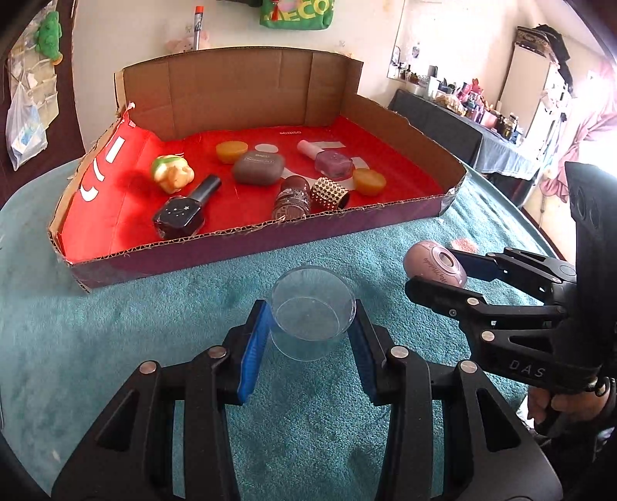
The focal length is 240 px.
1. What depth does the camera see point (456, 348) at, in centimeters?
13.8 cm
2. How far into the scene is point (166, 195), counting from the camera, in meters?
0.203 m
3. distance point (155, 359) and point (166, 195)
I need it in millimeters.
159 mm
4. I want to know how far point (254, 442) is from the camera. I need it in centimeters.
8.9 cm
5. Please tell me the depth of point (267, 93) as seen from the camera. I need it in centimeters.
30.5 cm
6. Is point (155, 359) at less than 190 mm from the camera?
yes
